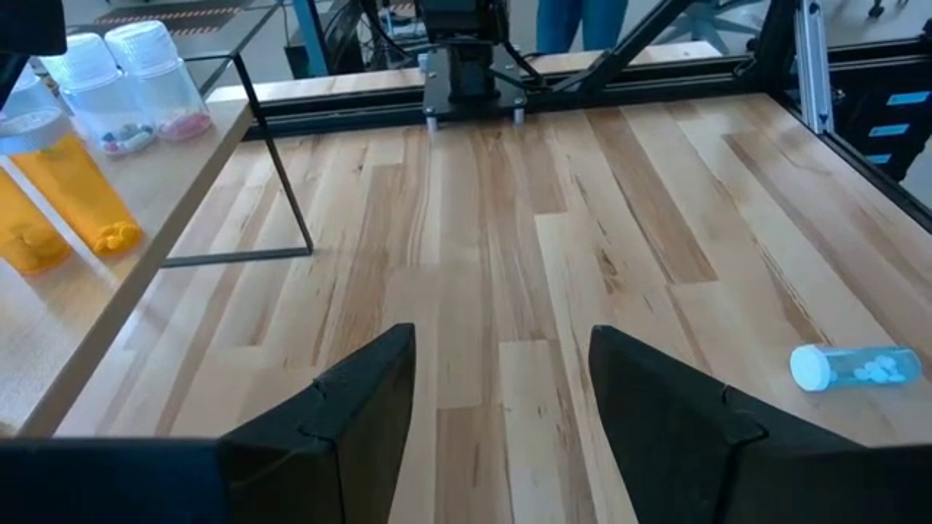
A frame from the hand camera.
Suppose a sheet of paper hides the photo's left half. Would most of the orange bottle at (40, 143) be hidden?
Yes

Sliding the orange bottle at (40, 143) straight sideways out of the frame, which way is the longer trip, left or right?
Right

